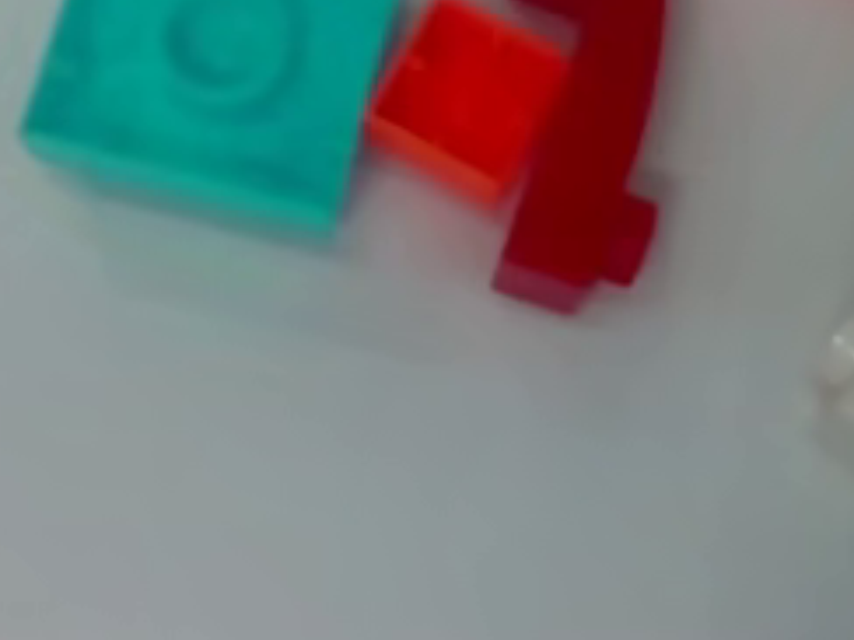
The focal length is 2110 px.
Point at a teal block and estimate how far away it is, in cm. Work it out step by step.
Location: (225, 22)
Opposite edges: (63, 2), (374, 86)
Span in pixels = √((374 − 63)² + (86 − 2)²) = 322 px
Real span ≈ 3.1 cm
Depth = focal length × real span / span in pixels = 2110 × 3.1 / 322 = 20.3 cm
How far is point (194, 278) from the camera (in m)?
0.210
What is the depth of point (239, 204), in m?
0.205
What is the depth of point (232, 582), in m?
0.203
